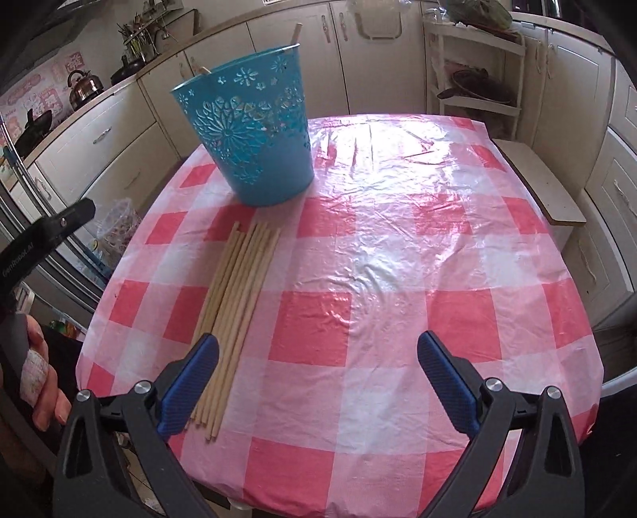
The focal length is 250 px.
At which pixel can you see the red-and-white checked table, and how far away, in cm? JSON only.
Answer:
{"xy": [398, 247], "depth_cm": 20.0}

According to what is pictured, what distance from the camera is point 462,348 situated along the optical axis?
0.138 metres

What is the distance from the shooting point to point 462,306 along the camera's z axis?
15.5 centimetres

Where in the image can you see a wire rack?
[473, 67]

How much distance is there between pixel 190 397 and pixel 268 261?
0.495 feet

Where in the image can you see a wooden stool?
[541, 183]

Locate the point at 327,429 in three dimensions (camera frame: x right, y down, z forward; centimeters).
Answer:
(0.5, 10.0, 12.7)

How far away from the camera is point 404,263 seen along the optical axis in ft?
0.620

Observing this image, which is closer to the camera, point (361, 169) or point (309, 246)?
point (309, 246)

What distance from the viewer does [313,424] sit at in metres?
0.131

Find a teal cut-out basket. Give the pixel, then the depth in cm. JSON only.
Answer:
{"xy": [250, 139], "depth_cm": 18.9}

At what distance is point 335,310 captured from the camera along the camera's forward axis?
17.8 cm

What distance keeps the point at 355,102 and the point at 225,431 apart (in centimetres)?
122.3

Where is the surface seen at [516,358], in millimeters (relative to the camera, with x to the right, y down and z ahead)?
(138, 63, 119)

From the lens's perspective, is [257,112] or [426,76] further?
[426,76]

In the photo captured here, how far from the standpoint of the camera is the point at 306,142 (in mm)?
235

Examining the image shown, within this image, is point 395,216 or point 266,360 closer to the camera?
point 266,360

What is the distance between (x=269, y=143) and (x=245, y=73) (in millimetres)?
73

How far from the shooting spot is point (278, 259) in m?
0.217

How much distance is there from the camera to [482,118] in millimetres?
689

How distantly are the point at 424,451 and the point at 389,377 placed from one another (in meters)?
0.056
